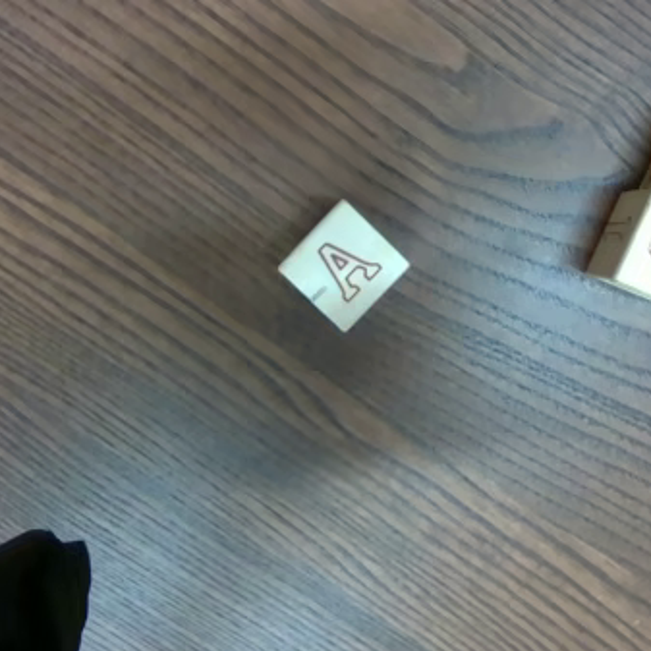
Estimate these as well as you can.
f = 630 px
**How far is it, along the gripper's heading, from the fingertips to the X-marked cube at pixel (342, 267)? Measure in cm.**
11.4 centimetres.

